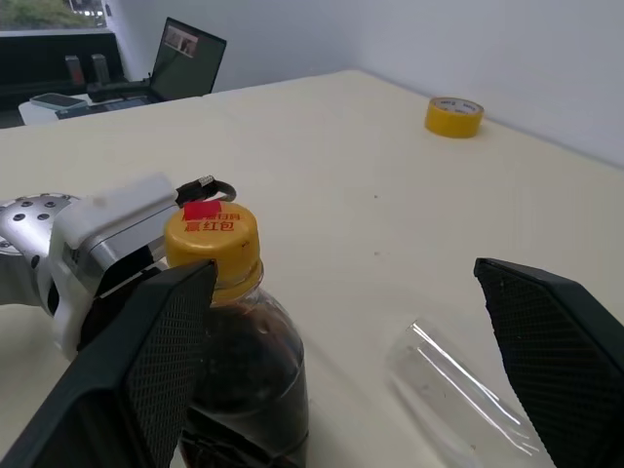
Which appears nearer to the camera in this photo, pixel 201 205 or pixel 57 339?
pixel 201 205

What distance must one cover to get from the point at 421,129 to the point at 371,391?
50.9cm

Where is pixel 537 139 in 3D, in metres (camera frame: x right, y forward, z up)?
(0.393, 0.647, 0.160)

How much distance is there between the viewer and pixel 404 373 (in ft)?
0.905

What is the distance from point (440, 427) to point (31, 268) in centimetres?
26.0

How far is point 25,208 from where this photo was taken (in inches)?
8.66

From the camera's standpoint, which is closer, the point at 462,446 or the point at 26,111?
the point at 462,446

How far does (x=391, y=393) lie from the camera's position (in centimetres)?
26.4

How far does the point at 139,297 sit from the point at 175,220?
0.169ft

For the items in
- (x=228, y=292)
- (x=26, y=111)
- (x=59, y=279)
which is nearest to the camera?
(x=228, y=292)

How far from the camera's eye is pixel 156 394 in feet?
0.212

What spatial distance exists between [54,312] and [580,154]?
73.9 centimetres

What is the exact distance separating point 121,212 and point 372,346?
0.698 ft

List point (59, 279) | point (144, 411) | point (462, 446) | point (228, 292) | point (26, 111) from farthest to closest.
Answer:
point (26, 111) → point (462, 446) → point (59, 279) → point (228, 292) → point (144, 411)

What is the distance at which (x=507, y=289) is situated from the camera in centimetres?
8.8

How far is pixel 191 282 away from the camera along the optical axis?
0.083 metres

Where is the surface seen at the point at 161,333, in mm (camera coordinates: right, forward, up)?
(-25, 67, -18)

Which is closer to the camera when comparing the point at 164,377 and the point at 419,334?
the point at 164,377

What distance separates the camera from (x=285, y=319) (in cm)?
14.7

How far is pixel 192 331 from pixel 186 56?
1113 mm

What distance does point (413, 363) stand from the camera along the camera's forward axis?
0.282 m

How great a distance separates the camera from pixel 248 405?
0.131 metres

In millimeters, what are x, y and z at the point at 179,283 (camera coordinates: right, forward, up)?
(-25, 77, -10)
